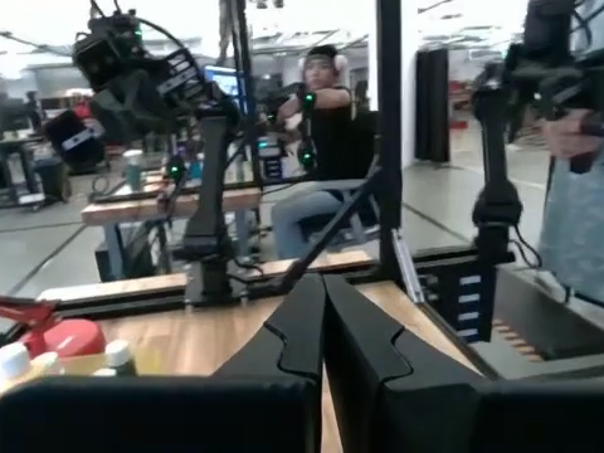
Q: How far is the surface at (516, 313) to the surface at (414, 28)?
A: 13.0 feet
Q: Distance of the surface at (516, 313) from the lens?
A: 8.1 feet
Q: What's the length of the vector from the surface at (76, 399) to the surface at (141, 213)?
A: 6.1 feet
Q: Estimate the distance from the camera to the surface at (451, 52).
A: 17.2 feet
